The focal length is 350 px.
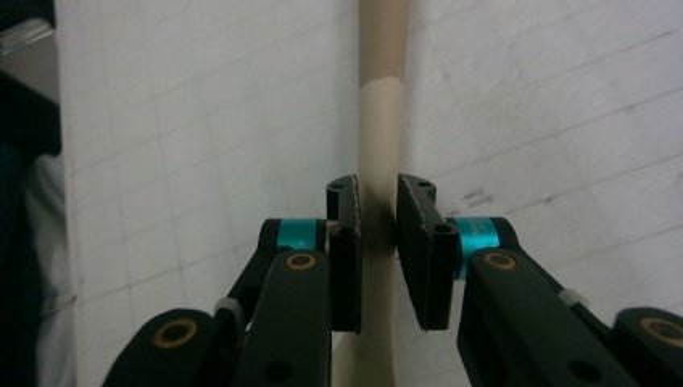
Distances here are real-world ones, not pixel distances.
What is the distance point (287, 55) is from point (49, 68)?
13.1 cm

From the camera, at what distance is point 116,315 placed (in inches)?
5.33

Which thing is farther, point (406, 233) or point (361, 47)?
point (361, 47)

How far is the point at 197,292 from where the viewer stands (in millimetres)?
130

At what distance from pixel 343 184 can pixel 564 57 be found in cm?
9.3

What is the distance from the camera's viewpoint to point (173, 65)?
15.9 cm

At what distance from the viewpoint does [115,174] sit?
0.496 ft

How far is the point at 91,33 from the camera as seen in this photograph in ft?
0.578

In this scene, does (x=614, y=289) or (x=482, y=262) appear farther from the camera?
(x=614, y=289)

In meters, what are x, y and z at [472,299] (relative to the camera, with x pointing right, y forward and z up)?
(0.025, 0.068, -0.021)

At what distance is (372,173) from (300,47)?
78 millimetres

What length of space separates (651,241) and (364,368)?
92mm

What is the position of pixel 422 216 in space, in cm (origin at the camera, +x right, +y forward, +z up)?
(1.8, 7.8, -0.5)

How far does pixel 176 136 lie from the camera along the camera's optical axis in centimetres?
14.9

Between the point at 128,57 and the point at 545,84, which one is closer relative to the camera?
the point at 545,84

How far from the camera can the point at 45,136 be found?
166 mm

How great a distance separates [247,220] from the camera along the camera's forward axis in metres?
0.133

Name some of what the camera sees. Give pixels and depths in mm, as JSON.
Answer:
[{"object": "beige shaft", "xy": [379, 162], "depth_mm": 99}]
